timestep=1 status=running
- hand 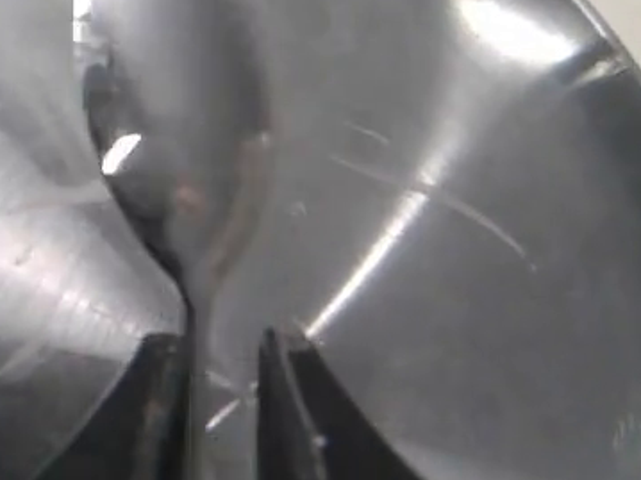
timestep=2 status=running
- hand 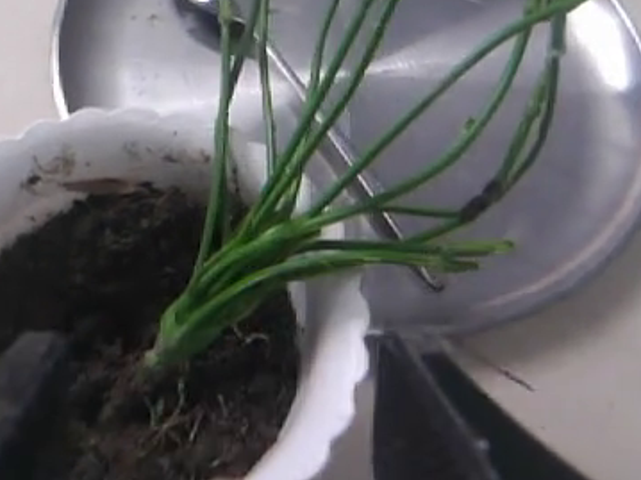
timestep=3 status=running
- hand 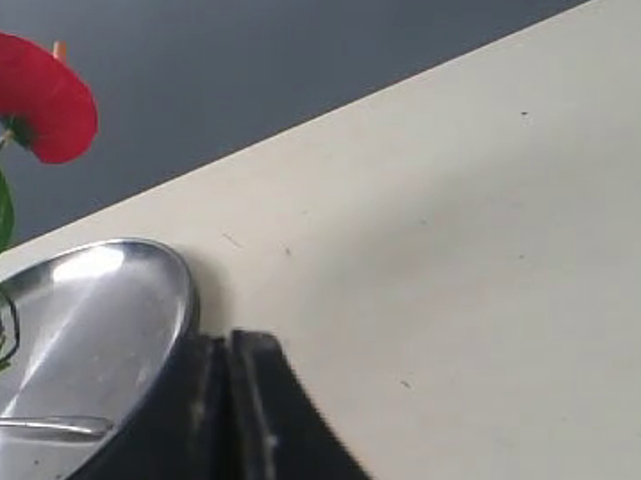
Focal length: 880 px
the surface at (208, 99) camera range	94 cm
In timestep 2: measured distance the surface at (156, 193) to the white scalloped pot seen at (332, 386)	8 cm
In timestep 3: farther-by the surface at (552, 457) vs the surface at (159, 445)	27 cm
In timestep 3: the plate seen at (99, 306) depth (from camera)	58 cm
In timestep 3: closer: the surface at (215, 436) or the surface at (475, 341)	the surface at (215, 436)
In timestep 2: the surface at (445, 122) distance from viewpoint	38 cm
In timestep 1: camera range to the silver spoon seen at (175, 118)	18 cm
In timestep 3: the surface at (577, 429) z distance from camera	36 cm
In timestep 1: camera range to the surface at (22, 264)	15 cm
